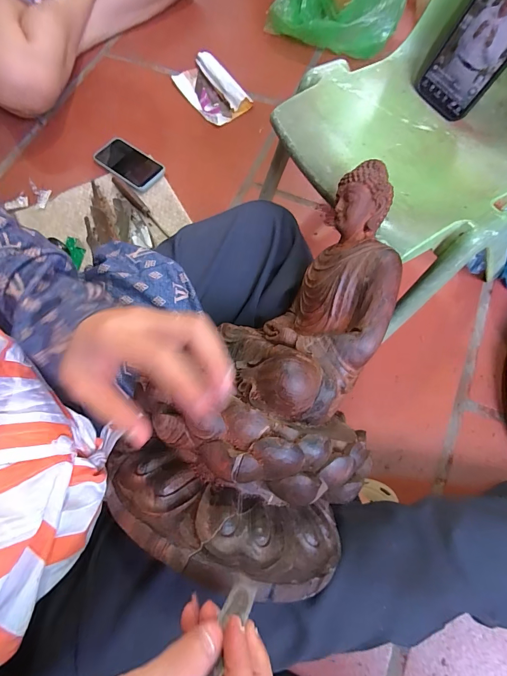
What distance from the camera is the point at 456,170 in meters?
0.409

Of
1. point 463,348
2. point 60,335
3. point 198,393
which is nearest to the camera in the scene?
point 198,393

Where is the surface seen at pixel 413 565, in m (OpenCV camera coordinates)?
(0.152, 0.217, 0.326)

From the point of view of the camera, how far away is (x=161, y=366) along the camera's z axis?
19.5 cm

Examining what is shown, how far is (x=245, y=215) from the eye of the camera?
0.432 metres

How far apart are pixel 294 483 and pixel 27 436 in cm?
19.9

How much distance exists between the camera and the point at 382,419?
555 millimetres

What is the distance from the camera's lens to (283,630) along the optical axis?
11.58 inches

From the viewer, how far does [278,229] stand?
1.416 feet

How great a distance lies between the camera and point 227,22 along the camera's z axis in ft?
2.979

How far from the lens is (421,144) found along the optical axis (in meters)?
0.430

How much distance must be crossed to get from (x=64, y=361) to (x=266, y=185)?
48.4cm

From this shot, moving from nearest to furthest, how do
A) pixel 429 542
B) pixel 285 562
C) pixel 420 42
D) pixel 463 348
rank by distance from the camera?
pixel 285 562 → pixel 429 542 → pixel 420 42 → pixel 463 348

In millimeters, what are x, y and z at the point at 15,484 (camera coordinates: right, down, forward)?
(-164, 101, 235)

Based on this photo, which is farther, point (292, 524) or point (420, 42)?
point (420, 42)

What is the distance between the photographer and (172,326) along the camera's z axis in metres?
0.214

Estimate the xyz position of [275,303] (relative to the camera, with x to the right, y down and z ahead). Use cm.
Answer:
(2.7, -4.2, 41.7)

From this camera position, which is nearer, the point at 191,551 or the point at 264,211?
the point at 191,551

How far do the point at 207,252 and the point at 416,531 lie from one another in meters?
0.380

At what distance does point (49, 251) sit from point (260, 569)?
0.289m

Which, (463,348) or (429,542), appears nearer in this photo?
(429,542)

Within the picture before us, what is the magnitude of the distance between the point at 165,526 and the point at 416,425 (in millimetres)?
445

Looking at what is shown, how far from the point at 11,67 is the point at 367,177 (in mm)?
727
